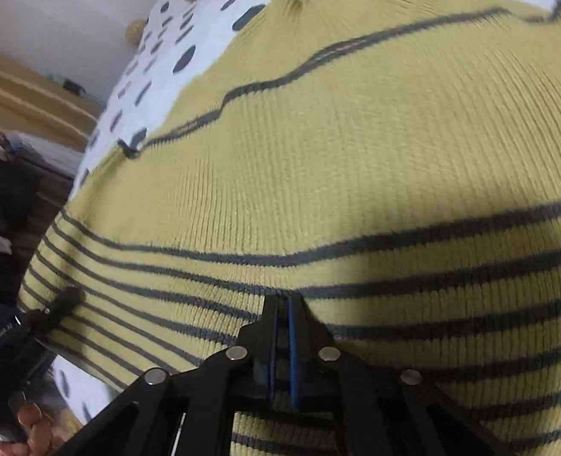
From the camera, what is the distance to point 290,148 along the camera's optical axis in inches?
5.62

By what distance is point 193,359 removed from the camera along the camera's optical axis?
138mm

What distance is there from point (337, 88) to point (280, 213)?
8.0cm

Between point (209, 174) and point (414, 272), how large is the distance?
145 millimetres

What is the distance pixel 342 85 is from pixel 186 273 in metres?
0.15

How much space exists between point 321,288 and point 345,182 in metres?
0.05

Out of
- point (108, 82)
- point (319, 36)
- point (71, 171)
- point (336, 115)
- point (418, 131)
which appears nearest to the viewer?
point (418, 131)

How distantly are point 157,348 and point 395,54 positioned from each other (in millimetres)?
244

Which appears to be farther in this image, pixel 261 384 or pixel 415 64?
pixel 415 64

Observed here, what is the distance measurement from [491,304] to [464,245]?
0.084 ft

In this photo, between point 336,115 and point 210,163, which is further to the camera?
point 210,163

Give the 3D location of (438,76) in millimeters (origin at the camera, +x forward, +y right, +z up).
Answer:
(98, 78, 76)

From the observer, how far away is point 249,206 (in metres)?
0.15

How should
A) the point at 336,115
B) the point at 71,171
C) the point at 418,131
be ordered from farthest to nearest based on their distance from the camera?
the point at 71,171 → the point at 336,115 → the point at 418,131

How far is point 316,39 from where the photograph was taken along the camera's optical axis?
0.522ft

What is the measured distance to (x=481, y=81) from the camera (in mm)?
83

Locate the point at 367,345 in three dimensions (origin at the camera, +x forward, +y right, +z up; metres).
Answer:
(0.094, 0.035, -0.047)

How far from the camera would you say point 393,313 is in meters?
0.09

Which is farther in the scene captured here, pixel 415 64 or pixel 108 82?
pixel 108 82

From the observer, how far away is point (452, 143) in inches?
3.57

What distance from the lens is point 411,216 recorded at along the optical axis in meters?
0.10

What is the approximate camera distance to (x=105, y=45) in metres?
1.24

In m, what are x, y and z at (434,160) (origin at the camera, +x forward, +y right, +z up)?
(0.094, 0.065, 0.029)
